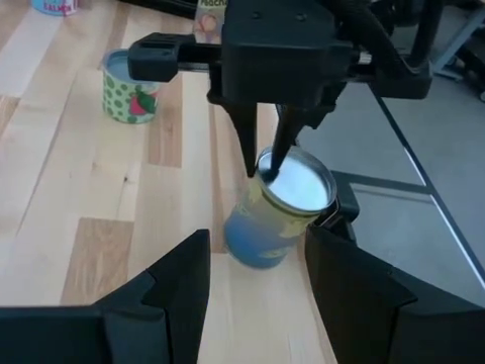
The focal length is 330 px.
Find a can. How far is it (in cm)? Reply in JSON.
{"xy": [283, 201], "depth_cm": 24.3}
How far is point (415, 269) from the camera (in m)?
1.54
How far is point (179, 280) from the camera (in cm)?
6.9
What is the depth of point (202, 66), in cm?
21.7
